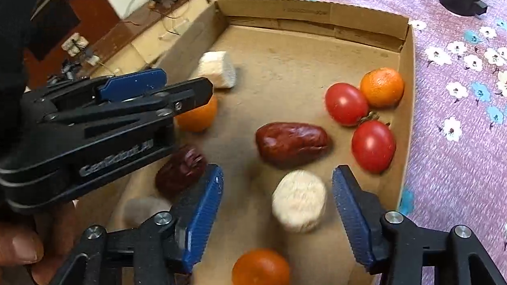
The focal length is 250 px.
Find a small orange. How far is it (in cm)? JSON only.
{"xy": [382, 82], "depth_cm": 16.5}
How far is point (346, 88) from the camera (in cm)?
16.8
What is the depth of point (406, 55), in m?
0.18
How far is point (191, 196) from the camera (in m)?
0.09
